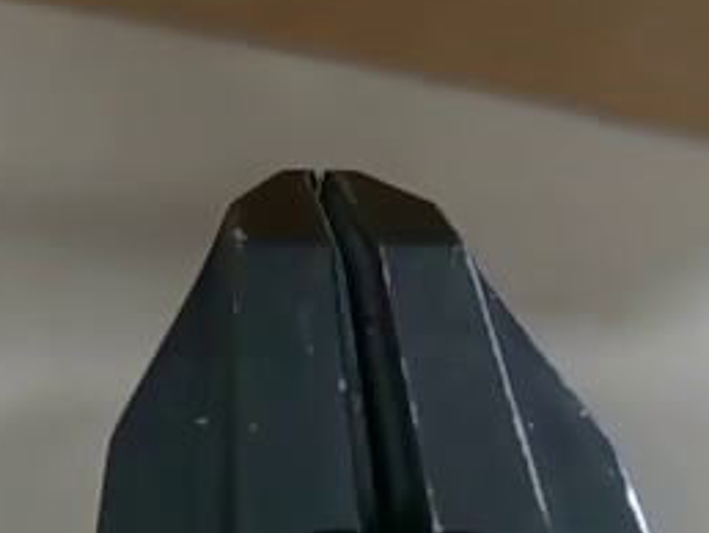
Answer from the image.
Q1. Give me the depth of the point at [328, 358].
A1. 6.5 cm

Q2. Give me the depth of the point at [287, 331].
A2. 6.6 cm

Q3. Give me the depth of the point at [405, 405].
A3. 6.3 cm

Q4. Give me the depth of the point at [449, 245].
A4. 7.4 cm

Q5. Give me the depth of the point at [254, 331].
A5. 6.6 cm

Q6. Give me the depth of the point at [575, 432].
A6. 6.5 cm

